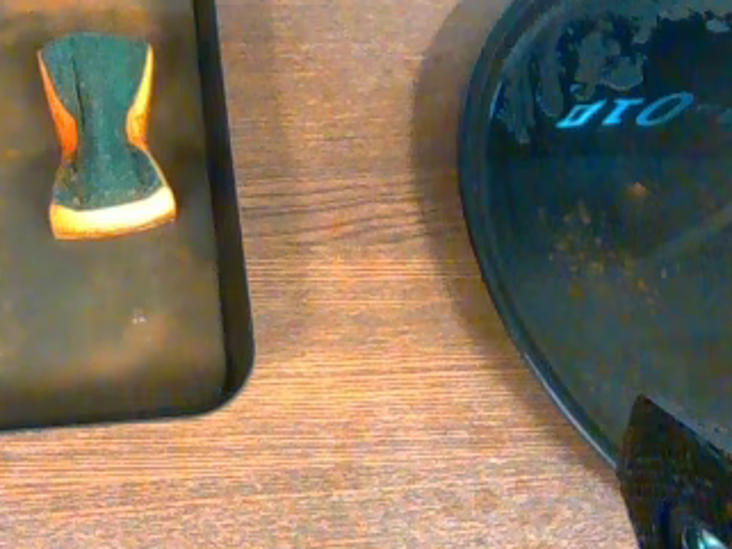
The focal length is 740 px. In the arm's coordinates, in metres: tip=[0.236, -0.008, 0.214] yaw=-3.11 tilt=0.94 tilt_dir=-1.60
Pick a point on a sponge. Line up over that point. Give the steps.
Sponge: pixel (110, 187)
Going straight down, the gripper lands at: (208, 523)
Offset right in the picture ≈ -0.047 m
Offset up in the picture ≈ 0.131 m
Picture right, in the arm's axes = (cos(yaw), sin(yaw)) = (cos(-3.11), sin(-3.11)) = (-1.000, -0.032)
Picture up, in the arm's axes = (-sin(yaw), cos(yaw)) = (0.032, -1.000)
Move = offset right · picture right + offset up · picture up = -0.047 · (-1.000, -0.032) + 0.131 · (0.032, -1.000) = (0.051, -0.129) m
Target = tip + move = (0.236, -0.008) + (0.051, -0.129) = (0.287, -0.137) m
Distance to move = √(0.051² + (-0.129)²) = 0.139 m
Lined up before moving (within 0.02 m)? 0.139 ≥ 0.02, so no
